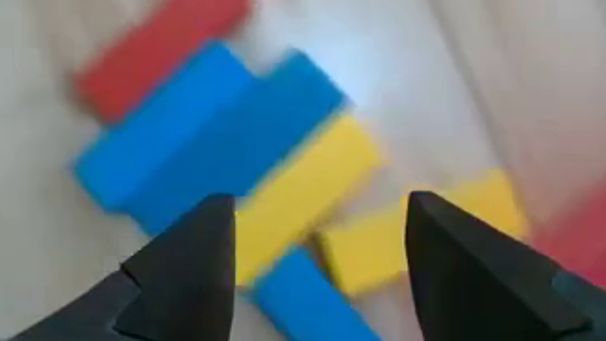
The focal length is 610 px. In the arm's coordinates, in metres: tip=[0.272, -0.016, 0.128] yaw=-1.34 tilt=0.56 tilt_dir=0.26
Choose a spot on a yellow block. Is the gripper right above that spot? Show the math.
Yellow block: pixel (319, 176)
Spot straight below the gripper: (294, 232)
Error right in the image ≈ 0.009 m
Error up in the image ≈ 0.021 m
Image right, in the arm's axes = (cos(yaw), sin(yaw)) = (cos(-1.34), sin(-1.34)) = (0.229, -0.973)
Image up, in the arm's axes = (-sin(yaw), cos(yaw)) = (0.973, 0.229)
Move = error right · image right + error up · image up = 0.009 · (0.229, -0.973) + 0.021 · (0.973, 0.229) = (0.022, -0.004) m
Goal = tip + move = (0.272, -0.016) + (0.022, -0.004) = (0.294, -0.020) m
Distance to move = √(0.022² + (-0.004)²) = 0.022 m
Lined up (within 0.02 m)? 0.022 ≥ 0.02, so no
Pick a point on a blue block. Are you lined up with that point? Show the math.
Blue block: pixel (303, 306)
Spot straight below the gripper: (294, 232)
Error right in the image ≈ 0.003 m
Error up in the image ≈ -0.027 m
Image right, in the arm's axes = (cos(yaw), sin(yaw)) = (cos(-1.34), sin(-1.34)) = (0.229, -0.973)
Image up, in the arm's axes = (-sin(yaw), cos(yaw)) = (0.973, 0.229)
Move = error right · image right + error up · image up = 0.003 · (0.229, -0.973) + (-0.027) · (0.973, 0.229) = (-0.026, -0.009) m
Goal = tip + move = (0.272, -0.016) + (-0.026, -0.009) = (0.246, -0.025) m
Distance to move = √((-0.026)² + (-0.009)²) = 0.028 m
Lined up (within 0.02 m)? 0.028 ≥ 0.02, so no
